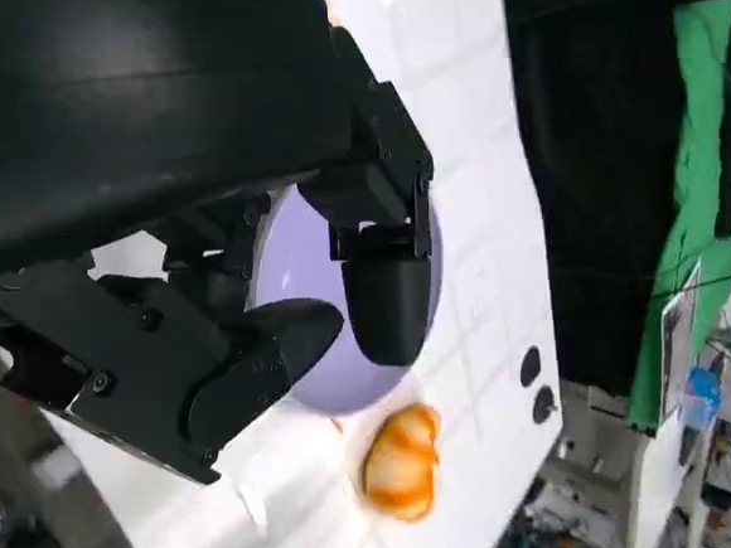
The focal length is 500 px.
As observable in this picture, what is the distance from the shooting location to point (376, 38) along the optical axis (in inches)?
15.01

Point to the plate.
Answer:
[282,292]

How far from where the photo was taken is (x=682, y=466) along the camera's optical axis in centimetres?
124.7

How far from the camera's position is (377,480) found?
424 millimetres

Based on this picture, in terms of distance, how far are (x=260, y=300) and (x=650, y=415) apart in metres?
0.849

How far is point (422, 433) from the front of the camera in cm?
44.6

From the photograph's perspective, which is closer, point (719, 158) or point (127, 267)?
point (127, 267)

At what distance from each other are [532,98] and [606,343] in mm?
454

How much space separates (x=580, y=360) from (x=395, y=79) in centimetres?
73.7

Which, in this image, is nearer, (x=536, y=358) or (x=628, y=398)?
(x=536, y=358)

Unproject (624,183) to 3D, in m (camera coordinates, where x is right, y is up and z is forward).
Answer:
(0.409, 0.144, 0.786)

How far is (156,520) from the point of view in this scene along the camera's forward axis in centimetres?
29.1

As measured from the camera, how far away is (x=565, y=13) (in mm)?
761

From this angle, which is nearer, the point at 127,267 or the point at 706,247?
the point at 127,267

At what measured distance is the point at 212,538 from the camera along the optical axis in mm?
322

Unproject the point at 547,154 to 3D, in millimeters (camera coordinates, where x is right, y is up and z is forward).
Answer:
(308, 204, 846)

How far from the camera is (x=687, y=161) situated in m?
0.734

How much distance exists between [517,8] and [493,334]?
509mm
